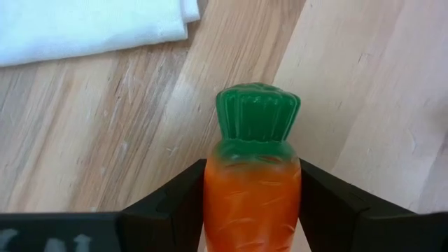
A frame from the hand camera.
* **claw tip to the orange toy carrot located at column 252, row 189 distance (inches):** 1.2
